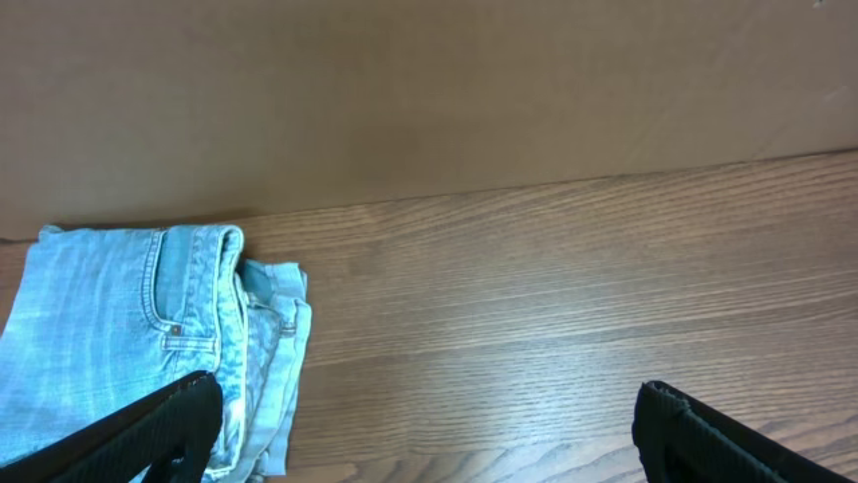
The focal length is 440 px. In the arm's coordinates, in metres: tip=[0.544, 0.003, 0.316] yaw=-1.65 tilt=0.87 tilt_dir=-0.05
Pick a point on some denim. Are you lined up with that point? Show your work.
Denim: at (144, 307)
Spot straight below the gripper: (442, 425)
Gap right in the picture: about -0.274 m
Gap up in the picture: about 0.097 m
Picture right, in the arm's axes = (cos(yaw), sin(yaw)) = (cos(-1.65), sin(-1.65)) = (-0.079, -0.997)
Picture up, in the arm's axes = (-sin(yaw), cos(yaw)) = (0.997, -0.079)
Move = gap right * picture right + gap up * picture up = -0.274 * (-0.079, -0.997) + 0.097 * (0.997, -0.079) = (0.118, 0.266) m
Target = tip + move = (0.544, 0.003) + (0.118, 0.266) = (0.662, 0.269) m
Distance to move = sqrt(0.118^2 + 0.266^2) = 0.291 m
Lined up (within 0.02 m)? 0.291 >= 0.02, so no
